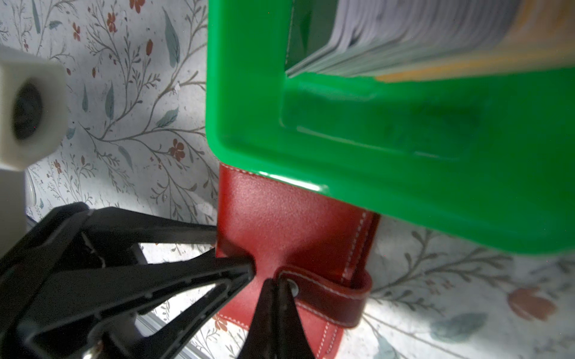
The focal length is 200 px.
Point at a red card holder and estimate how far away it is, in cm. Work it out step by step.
Pixel: (306, 236)
Edges: (217, 243), (369, 291)
Apparent size = sqrt((369 - 217)^2 + (291 - 243)^2) = 159 px
Physical size ≈ 7.8 cm
Distance from the camera = focal length * physical size / apparent size = 200 * 7.8 / 159 = 9.8 cm
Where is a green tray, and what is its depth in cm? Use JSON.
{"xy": [452, 155], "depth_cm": 7.3}
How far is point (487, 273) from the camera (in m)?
0.076
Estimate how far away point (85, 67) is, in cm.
18.0
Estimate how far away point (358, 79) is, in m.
0.082
